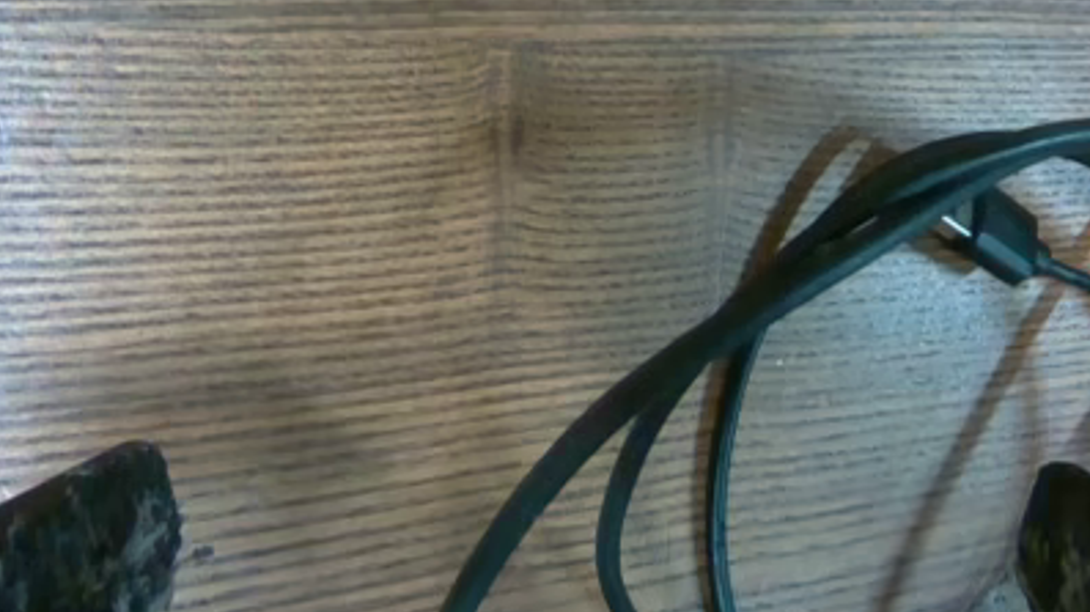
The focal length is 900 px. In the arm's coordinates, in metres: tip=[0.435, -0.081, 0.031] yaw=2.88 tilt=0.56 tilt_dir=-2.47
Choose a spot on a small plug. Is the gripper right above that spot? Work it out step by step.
Small plug: at (989, 226)
Where the gripper would land: (506, 400)
Error right in the picture ≈ 0.089 m
Error up in the picture ≈ 0.025 m
Picture right, in the arm's axes = (cos(yaw), sin(yaw)) = (cos(2.88), sin(2.88)) = (-0.966, 0.259)
Picture up, in the arm's axes = (-sin(yaw), cos(yaw)) = (-0.259, -0.966)
Move = error right · picture right + error up · picture up = 0.089 · (-0.966, 0.259) + 0.025 · (-0.259, -0.966) = (-0.092, -0.001) m
Goal = tip + move = (0.435, -0.081) + (-0.092, -0.001) = (0.343, -0.082) m
Length of the move = √((-0.092)² + (-0.001)²) = 0.092 m
Lined up (within 0.02 m)? 0.092 ≥ 0.02, so no
